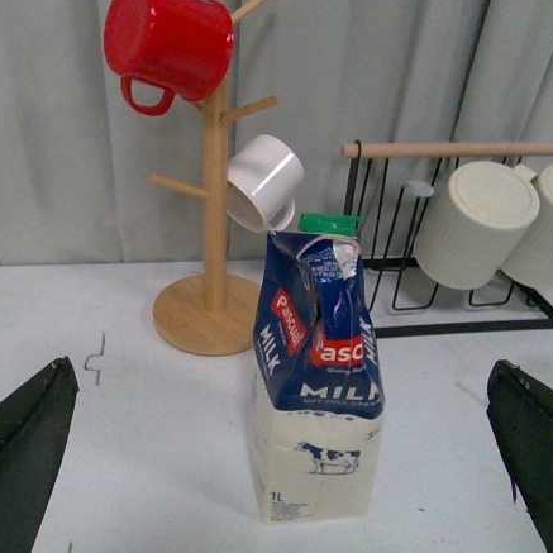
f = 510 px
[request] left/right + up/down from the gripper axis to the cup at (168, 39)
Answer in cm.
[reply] left 4.7 centimeters / up 2.7 centimeters
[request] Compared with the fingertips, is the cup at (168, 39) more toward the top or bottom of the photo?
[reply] top
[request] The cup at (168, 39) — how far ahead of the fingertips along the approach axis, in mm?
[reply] 284 millimeters
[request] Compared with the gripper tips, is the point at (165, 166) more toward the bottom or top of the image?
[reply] top
